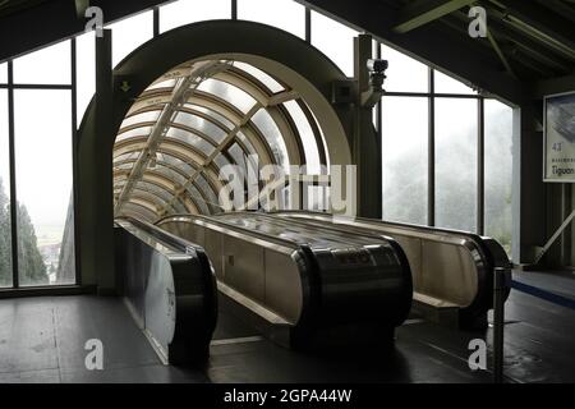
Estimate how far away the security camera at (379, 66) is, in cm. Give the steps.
Edges: (366, 65), (388, 65)
Real size ~ 33.6 cm
Size in pixels = 388 - 366 = 22 px
Focal length ~ 650 px
Distance from the camera = focal length * real size / size in pixels = 650 * 33.6 / 22 = 992.7 cm
